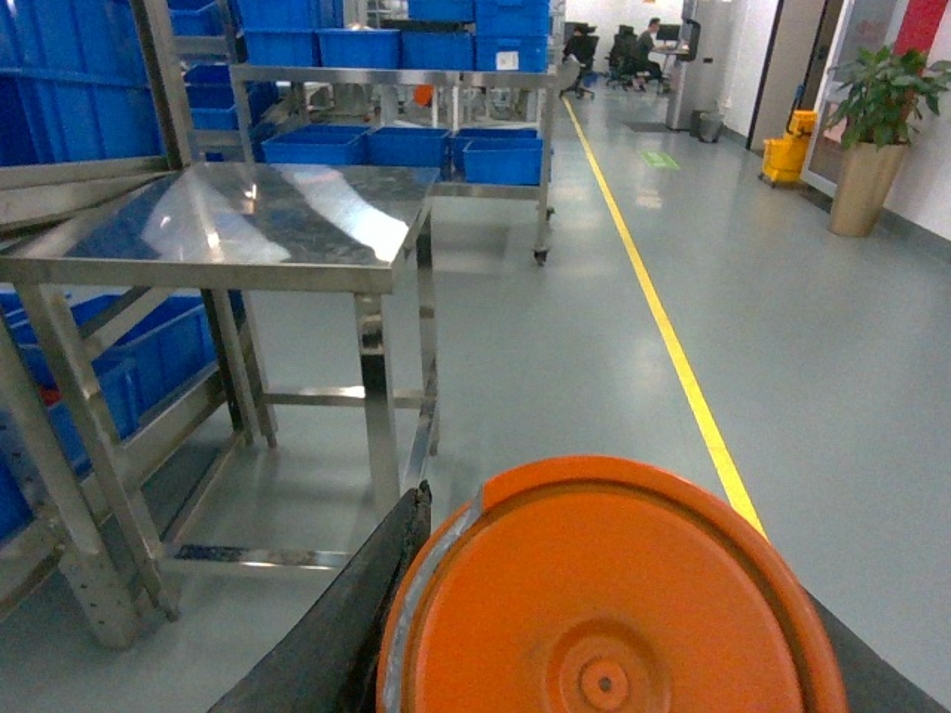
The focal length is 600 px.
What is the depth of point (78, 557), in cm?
101.0
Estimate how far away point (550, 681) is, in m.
0.06
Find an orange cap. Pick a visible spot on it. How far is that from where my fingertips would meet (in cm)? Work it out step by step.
Where the fingertips would meet: pixel (540, 505), depth ≈ 10.1 cm
Orange cap: pixel (611, 596), depth ≈ 6.4 cm
Forward = object depth - fingertip depth = 6.4 - 10.1 = -3.7 cm
Right of the fingertips ≈ 0.4 cm
Down from the fingertips ≈ 0.2 cm
Straight-line distance = sqrt(forward^2 + right^2 + down^2) = sqrt((-3.7)^2 + 0.4^2 + 0.2^2) = 3.7 cm
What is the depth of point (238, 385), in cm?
157.4
